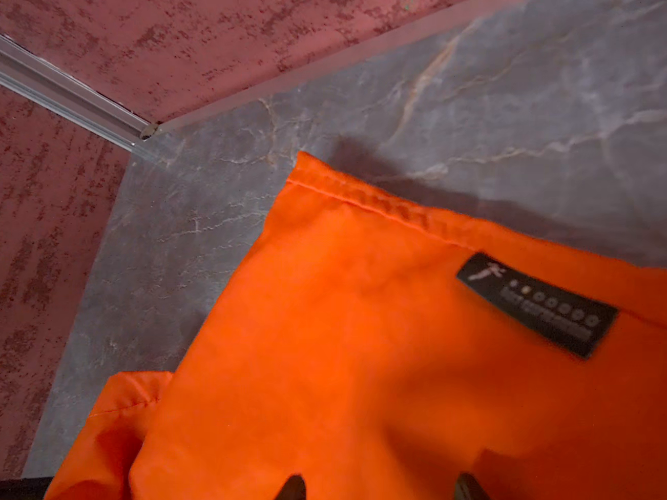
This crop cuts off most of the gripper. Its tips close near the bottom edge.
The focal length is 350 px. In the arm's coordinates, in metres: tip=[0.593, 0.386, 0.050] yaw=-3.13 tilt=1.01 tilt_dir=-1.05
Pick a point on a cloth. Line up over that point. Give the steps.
Cloth: pixel (420, 398)
Spot straight below the gripper: (398, 491)
Gap right in the picture ≈ 0.009 m
Gap up in the picture ≈ 0.025 m
Picture right, in the arm's axes = (cos(yaw), sin(yaw)) = (cos(-3.13), sin(-3.13)) = (-1.000, -0.012)
Picture up, in the arm's axes = (-sin(yaw), cos(yaw)) = (0.012, -1.000)
Move = gap right × picture right + gap up × picture up = 0.009 × (-1.000, -0.012) + 0.025 × (0.012, -1.000) = (-0.009, -0.025) m
Target = tip + move = (0.593, 0.386) + (-0.009, -0.025) = (0.584, 0.361) m
Distance to move = √((-0.009)² + (-0.025)²) = 0.027 m
Already lined up (within 0.02 m)? 0.027 ≥ 0.02, so no
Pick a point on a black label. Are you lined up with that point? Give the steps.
Black label: pixel (538, 304)
Spot straight below the gripper: (398, 491)
Gap right in the picture ≈ 0.047 m
Gap up in the picture ≈ 0.046 m
Picture right, in the arm's axes = (cos(yaw), sin(yaw)) = (cos(-3.13), sin(-3.13)) = (-1.000, -0.012)
Picture up, in the arm's axes = (-sin(yaw), cos(yaw)) = (0.012, -1.000)
Move = gap right × picture right + gap up × picture up = 0.047 × (-1.000, -0.012) + 0.046 × (0.012, -1.000) = (-0.046, -0.047) m
Target = tip + move = (0.593, 0.386) + (-0.046, -0.047) = (0.547, 0.339) m
Distance to move = √((-0.046)² + (-0.047)²) = 0.066 m
Lined up (within 0.02 m)? 0.066 ≥ 0.02, so no
